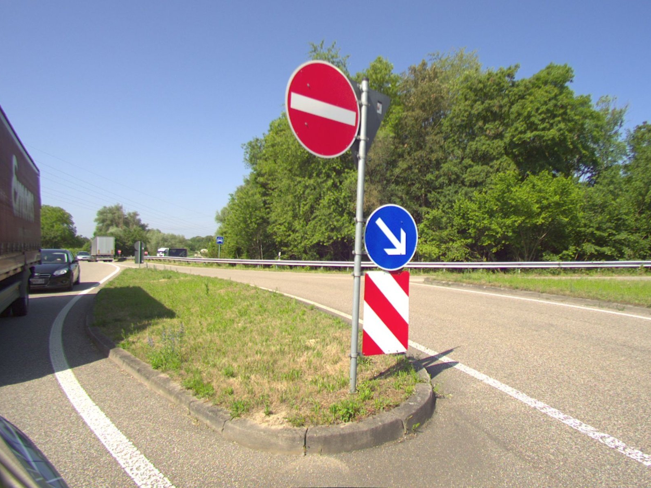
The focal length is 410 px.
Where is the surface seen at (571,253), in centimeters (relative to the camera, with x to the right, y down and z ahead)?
(1661, 60, 2669)

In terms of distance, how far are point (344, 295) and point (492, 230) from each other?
20961 mm

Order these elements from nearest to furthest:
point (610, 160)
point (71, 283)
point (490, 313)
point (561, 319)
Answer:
1. point (561, 319)
2. point (490, 313)
3. point (71, 283)
4. point (610, 160)

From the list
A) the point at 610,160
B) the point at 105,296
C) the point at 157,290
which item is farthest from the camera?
the point at 610,160

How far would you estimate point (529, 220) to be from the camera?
26244 millimetres

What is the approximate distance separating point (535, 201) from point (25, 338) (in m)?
26.7

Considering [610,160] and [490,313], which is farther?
[610,160]

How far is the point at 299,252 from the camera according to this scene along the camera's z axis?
35.6m

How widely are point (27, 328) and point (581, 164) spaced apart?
1868 inches

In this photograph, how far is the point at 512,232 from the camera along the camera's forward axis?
26.4 metres

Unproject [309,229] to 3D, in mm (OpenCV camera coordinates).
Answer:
(-1317, -1116, 33027)

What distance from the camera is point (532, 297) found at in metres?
11.2

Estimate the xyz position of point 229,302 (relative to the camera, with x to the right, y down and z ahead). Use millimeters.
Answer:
(-2271, 1348, 9802)

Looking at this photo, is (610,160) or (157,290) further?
(610,160)

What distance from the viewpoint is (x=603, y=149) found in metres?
42.8

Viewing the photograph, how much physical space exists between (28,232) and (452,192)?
91.7ft

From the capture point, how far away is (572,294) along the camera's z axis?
10249 mm

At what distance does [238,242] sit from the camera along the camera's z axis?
135 ft

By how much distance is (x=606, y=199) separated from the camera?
1149 inches

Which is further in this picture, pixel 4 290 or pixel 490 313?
pixel 490 313

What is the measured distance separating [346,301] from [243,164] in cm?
5310

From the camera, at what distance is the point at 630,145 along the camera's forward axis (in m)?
35.7

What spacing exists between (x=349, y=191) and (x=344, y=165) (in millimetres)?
2627
